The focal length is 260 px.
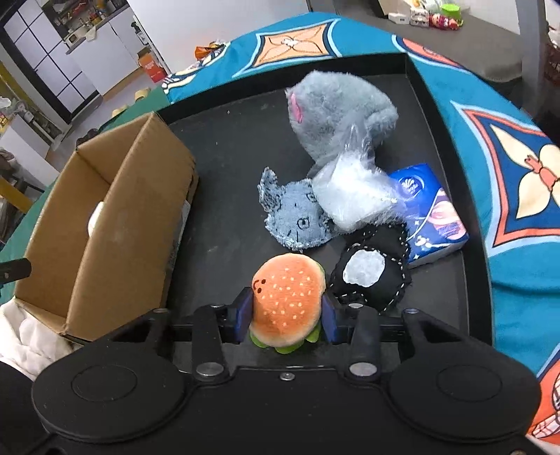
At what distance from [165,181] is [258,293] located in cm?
14.2

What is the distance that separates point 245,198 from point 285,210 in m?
0.064

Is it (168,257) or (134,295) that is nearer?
(134,295)

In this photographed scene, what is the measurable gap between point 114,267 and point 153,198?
67 millimetres

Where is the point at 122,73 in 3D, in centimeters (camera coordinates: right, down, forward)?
(-160.9, -153.2, 181.2)

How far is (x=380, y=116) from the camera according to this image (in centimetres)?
16.5

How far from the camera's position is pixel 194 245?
9.36 inches

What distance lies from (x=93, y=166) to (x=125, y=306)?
0.217 m

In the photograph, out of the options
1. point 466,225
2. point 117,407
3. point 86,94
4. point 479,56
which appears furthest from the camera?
point 86,94

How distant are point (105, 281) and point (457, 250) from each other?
9.95 inches

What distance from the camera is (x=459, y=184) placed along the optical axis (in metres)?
0.167

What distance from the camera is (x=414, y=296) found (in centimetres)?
16.3

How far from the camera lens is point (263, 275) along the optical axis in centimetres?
13.7

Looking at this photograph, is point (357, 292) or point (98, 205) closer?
point (357, 292)

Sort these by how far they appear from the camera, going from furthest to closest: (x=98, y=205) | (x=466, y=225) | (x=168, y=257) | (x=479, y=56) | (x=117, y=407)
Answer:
(x=479, y=56), (x=98, y=205), (x=168, y=257), (x=466, y=225), (x=117, y=407)

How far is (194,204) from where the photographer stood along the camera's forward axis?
0.264 metres

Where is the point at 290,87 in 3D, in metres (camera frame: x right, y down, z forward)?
(0.004, -0.190, 0.310)

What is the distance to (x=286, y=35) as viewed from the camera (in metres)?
0.412

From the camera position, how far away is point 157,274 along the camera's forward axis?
193 millimetres

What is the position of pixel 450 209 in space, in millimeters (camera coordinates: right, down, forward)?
(116, -15, 160)

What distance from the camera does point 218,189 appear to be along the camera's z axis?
0.262 metres

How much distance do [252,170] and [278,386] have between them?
23.1 centimetres

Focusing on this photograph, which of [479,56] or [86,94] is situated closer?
[479,56]
